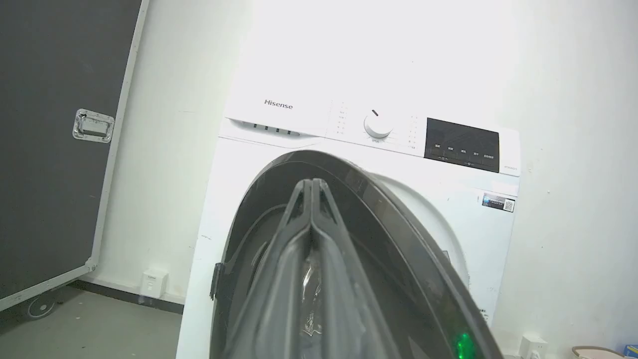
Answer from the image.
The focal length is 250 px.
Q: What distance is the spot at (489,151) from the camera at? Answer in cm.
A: 47.1 cm.
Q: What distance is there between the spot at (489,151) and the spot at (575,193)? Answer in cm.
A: 75.2 cm.
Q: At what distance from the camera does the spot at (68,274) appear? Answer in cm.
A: 85.6 cm.
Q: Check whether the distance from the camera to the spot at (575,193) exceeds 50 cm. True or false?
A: True.
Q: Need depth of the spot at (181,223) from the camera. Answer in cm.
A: 98.7 cm.
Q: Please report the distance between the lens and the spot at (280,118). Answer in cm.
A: 46.2 cm.
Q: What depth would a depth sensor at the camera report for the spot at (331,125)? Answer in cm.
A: 45.9 cm.
